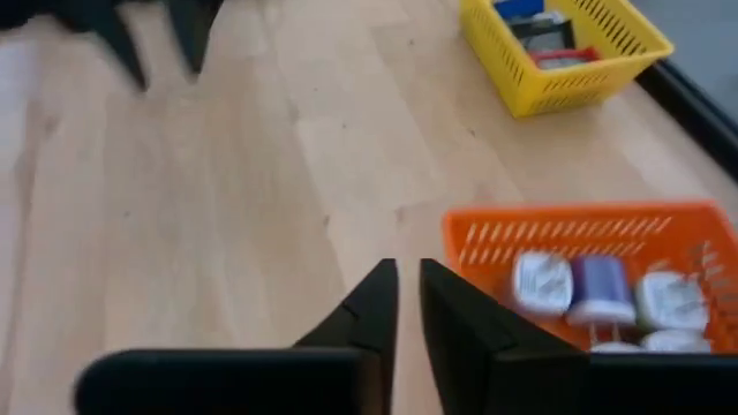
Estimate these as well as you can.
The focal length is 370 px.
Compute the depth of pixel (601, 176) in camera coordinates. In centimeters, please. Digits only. 28.2
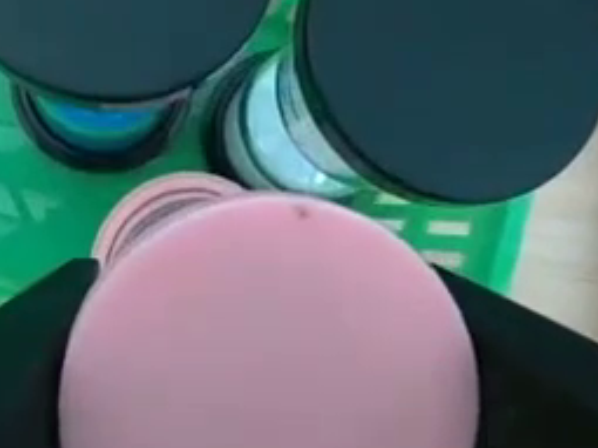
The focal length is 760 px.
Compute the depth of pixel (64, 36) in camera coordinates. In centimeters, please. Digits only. 9.7
